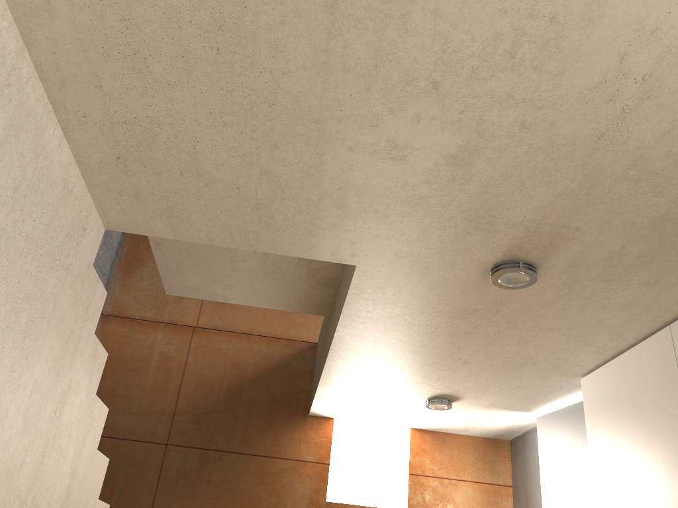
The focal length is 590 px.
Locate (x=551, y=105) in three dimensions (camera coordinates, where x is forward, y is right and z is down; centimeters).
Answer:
(151, 55, -38)

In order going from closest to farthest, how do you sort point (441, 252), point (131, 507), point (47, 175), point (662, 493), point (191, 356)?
point (47, 175), point (441, 252), point (662, 493), point (131, 507), point (191, 356)

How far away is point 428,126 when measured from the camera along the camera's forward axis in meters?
1.62

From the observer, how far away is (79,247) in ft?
6.79

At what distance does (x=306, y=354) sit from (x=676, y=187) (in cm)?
343

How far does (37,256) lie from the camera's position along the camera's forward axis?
5.74 ft

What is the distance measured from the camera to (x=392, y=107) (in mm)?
1573

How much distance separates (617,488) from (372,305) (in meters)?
1.43

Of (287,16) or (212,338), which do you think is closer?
(287,16)

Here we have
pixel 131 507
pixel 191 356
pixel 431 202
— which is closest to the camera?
pixel 431 202

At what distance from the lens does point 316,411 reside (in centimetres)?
441

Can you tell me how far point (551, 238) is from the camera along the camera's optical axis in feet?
6.74

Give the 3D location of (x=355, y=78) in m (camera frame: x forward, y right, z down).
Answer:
(1.50, 0.04, -0.45)

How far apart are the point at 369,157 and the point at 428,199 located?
280 millimetres

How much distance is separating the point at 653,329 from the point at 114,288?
4035mm

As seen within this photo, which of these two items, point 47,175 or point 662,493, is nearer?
point 47,175

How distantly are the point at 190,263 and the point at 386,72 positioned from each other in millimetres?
1981

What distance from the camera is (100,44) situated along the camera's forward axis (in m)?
1.48

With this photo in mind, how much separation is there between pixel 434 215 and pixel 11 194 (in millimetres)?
1271

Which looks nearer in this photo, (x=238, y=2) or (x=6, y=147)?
(x=238, y=2)

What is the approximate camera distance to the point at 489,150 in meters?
1.69

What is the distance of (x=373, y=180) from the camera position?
1.86 metres

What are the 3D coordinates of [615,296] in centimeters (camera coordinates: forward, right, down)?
(238, 112, 17)
